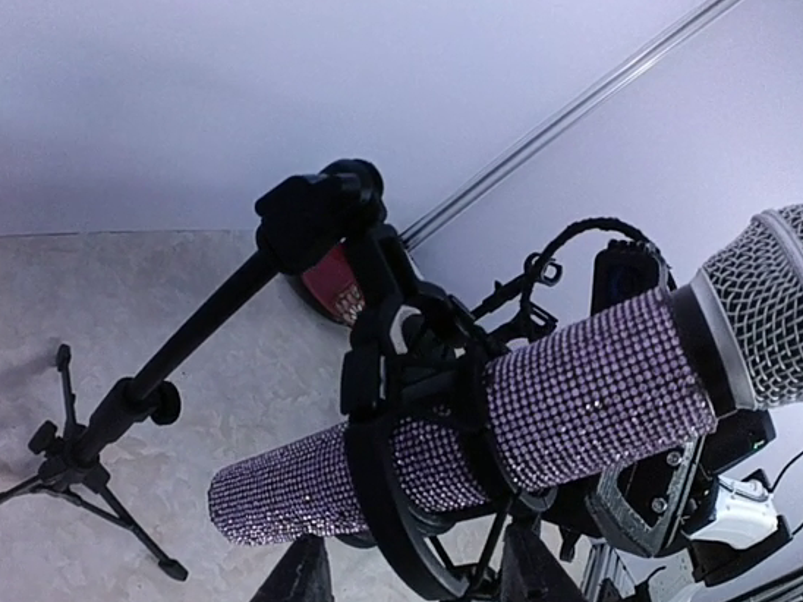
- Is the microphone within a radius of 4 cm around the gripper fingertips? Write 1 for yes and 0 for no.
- 0
